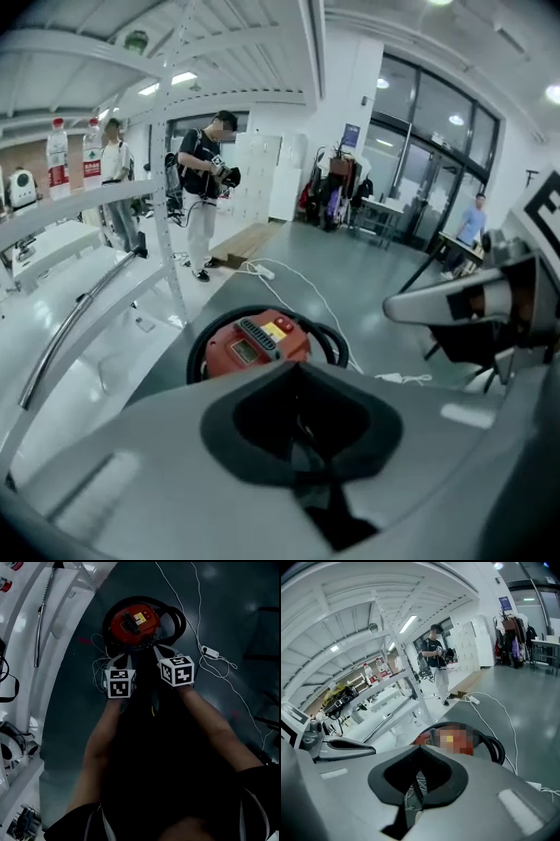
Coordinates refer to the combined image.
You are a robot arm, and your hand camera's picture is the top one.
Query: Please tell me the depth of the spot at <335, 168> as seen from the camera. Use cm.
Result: I'd estimate 252.3 cm.
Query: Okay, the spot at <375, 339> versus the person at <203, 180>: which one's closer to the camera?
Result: The spot at <375, 339> is closest.
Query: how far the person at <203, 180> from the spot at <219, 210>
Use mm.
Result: Close to 2940 mm.
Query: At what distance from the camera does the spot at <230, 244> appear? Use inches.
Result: Roughly 87.4 in.
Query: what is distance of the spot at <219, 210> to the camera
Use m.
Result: Its depth is about 3.887 m.
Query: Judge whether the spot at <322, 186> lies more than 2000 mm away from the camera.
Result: Yes.
